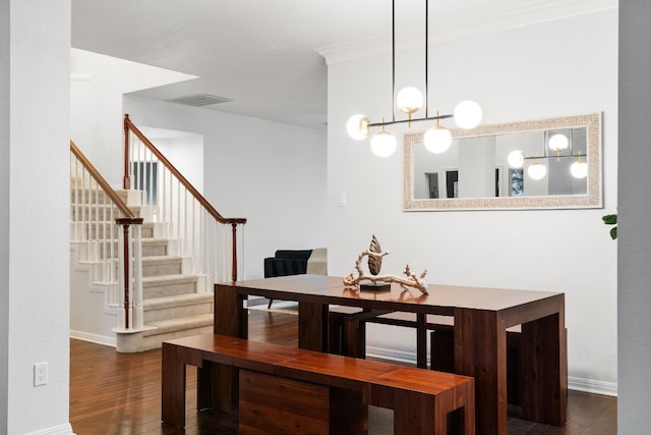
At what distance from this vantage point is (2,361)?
2.91 meters

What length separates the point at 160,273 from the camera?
6.66 m

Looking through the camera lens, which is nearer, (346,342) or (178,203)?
(346,342)

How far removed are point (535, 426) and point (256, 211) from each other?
6117mm

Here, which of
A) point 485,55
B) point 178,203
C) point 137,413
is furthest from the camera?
point 178,203

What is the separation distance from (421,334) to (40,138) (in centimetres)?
245

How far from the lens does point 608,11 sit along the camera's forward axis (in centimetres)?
400

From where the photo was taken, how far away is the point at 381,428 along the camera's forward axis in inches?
134

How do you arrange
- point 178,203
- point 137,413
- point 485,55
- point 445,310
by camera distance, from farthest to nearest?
point 178,203 → point 485,55 → point 137,413 → point 445,310

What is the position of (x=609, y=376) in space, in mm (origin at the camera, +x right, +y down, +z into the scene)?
(1861, 1039, 4047)

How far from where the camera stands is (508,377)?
3771 millimetres

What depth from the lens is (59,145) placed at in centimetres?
308

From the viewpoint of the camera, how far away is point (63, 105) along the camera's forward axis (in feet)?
10.2

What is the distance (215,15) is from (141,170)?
17.4 ft

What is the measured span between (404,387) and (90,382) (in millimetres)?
2786

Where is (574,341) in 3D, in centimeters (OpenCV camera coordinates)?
(168, 84, 419)

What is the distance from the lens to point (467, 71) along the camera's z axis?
15.1 ft

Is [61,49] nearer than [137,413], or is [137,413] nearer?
[61,49]

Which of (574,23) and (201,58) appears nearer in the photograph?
(574,23)

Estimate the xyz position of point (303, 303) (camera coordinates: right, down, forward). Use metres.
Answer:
(-0.13, 0.52, 3.74)

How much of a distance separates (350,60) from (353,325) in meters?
2.44

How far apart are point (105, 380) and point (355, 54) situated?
10.6 feet

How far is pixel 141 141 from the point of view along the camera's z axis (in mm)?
7191
